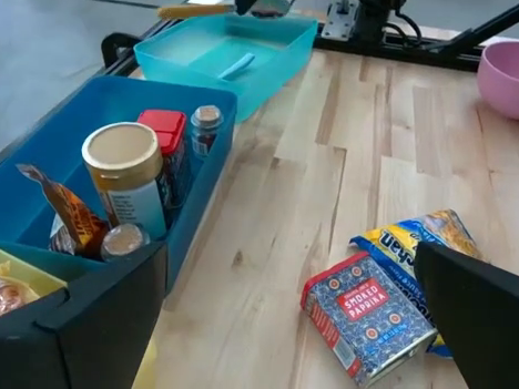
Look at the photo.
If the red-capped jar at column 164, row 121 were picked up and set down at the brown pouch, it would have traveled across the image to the left.
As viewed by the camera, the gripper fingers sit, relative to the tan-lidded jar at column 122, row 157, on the right.
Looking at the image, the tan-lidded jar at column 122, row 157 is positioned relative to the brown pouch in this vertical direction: up.
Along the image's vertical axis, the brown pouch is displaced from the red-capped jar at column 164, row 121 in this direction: down.
